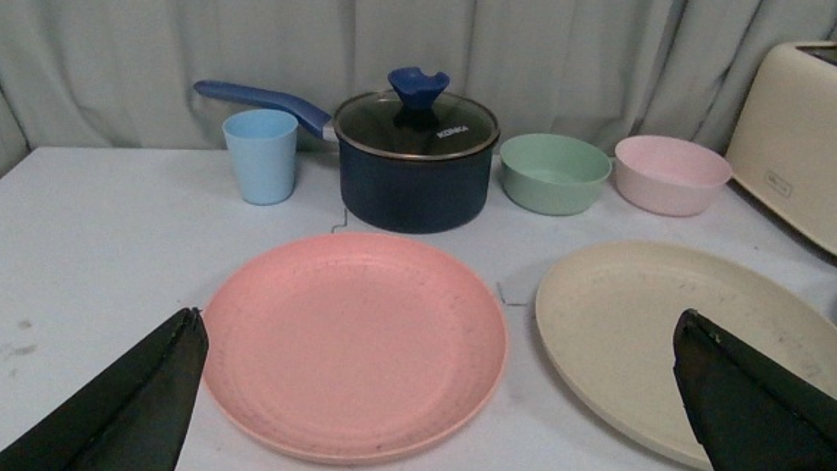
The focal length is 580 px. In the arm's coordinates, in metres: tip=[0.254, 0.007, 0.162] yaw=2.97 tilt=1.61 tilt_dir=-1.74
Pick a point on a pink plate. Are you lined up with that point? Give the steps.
Pink plate: at (357, 343)
Where the gripper would land if lowered vertically: below the image
Gap right in the image ≈ -0.012 m
Gap up in the image ≈ 0.258 m
Image right, in the arm's axes = (cos(yaw), sin(yaw)) = (cos(2.97), sin(2.97)) = (-0.985, 0.171)
Image up, in the arm's axes = (-sin(yaw), cos(yaw)) = (-0.171, -0.985)
Move = gap right · image right + gap up · image up = -0.012 · (-0.985, 0.171) + 0.258 · (-0.171, -0.985) = (-0.032, -0.256) m
Target = tip + move = (0.254, 0.007) + (-0.032, -0.256) = (0.222, -0.249) m
Length of the move = √((-0.032)² + (-0.256)²) = 0.258 m
Lined up (within 0.02 m)? 0.258 ≥ 0.02, so no
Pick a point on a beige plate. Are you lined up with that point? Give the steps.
Beige plate: at (611, 303)
Where the gripper would land if lowered vertically: below the image
Gap right in the image ≈ 0.198 m
Gap up in the image ≈ 0.300 m
Image right, in the arm's axes = (cos(yaw), sin(yaw)) = (cos(2.97), sin(2.97)) = (-0.985, 0.171)
Image up, in the arm's axes = (-sin(yaw), cos(yaw)) = (-0.171, -0.985)
Move = gap right · image right + gap up · image up = 0.198 · (-0.985, 0.171) + 0.300 · (-0.171, -0.985) = (-0.246, -0.262) m
Target = tip + move = (0.254, 0.007) + (-0.246, -0.262) = (0.008, -0.255) m
Length of the move = √((-0.246)² + (-0.262)²) = 0.359 m
Lined up (within 0.02 m)? 0.359 ≥ 0.02, so no
